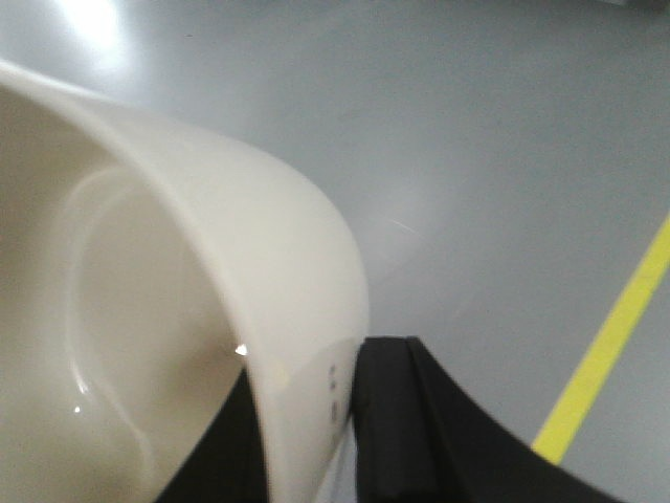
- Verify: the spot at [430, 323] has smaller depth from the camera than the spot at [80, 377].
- no
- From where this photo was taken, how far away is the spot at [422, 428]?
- 0.089 m
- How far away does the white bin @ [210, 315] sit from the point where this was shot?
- 0.169 m
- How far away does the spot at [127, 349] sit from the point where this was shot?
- 0.174 m
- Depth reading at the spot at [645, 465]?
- 0.993 m
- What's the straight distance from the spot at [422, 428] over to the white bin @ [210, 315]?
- 0.097 m
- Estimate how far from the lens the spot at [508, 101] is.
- 1.733 m
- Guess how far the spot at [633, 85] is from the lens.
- 1.717 m
